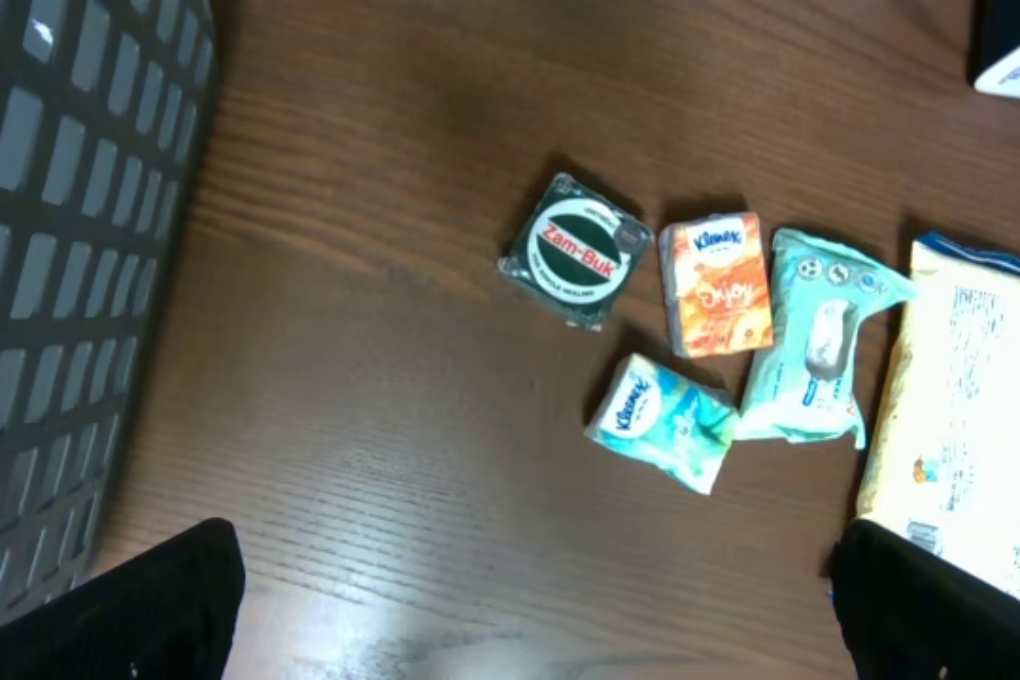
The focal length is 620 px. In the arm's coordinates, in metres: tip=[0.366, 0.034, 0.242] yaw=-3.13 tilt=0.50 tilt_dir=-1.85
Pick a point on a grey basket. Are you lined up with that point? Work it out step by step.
Grey basket: at (67, 82)
Spot straight below the gripper: (460, 408)
Error right in the picture ≈ -0.123 m
Error up in the picture ≈ 0.110 m
Picture right, in the arm's axes = (cos(yaw), sin(yaw)) = (cos(-3.13), sin(-3.13)) = (-1.000, -0.012)
Picture up, in the arm's axes = (-sin(yaw), cos(yaw)) = (0.012, -1.000)
Move = error right × picture right + error up × picture up = -0.123 × (-1.000, -0.012) + 0.110 × (0.012, -1.000) = (0.124, -0.109) m
Goal = tip + move = (0.366, 0.034) + (0.124, -0.109) = (0.490, -0.075) m
Distance to move = √(0.124² + (-0.109)²) = 0.165 m
Lined up (within 0.02 m)? 0.165 ≥ 0.02, so no
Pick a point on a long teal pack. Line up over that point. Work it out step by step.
Long teal pack: at (835, 286)
Spot straight below the gripper: (460, 408)
Error right in the picture ≈ 0.202 m
Error up in the picture ≈ 0.070 m
Picture right, in the arm's axes = (cos(yaw), sin(yaw)) = (cos(-3.13), sin(-3.13)) = (-1.000, -0.012)
Picture up, in the arm's axes = (-sin(yaw), cos(yaw)) = (0.012, -1.000)
Move = error right × picture right + error up × picture up = 0.202 × (-1.000, -0.012) + 0.070 × (0.012, -1.000) = (-0.201, -0.072) m
Goal = tip + move = (0.366, 0.034) + (-0.201, -0.072) = (0.165, -0.038) m
Distance to move = √((-0.201)² + (-0.072)²) = 0.214 m
Lined up before the move (within 0.02 m)? 0.214 ≥ 0.02, so no
